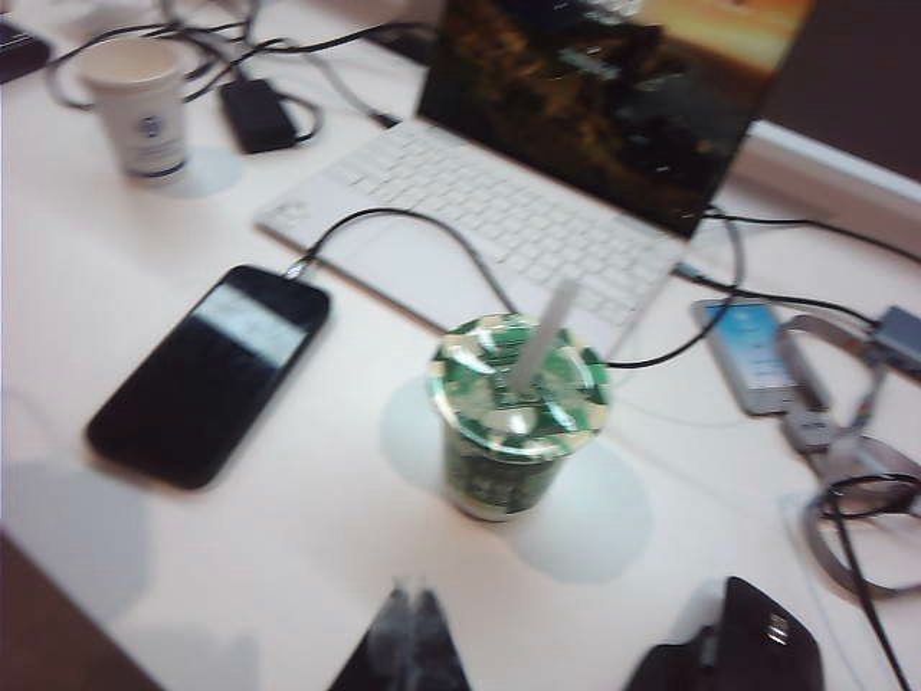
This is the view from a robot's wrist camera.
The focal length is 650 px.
Identify the green drink cup and give its position relative to the camera as x, y, z in mm, using the axes x right, y down, z forward. (19, 43, 295)
If the camera's axes are x right, y down, z forward, what are the coordinates of the black phone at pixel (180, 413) relative to the camera, in mm? (-169, 41, 385)
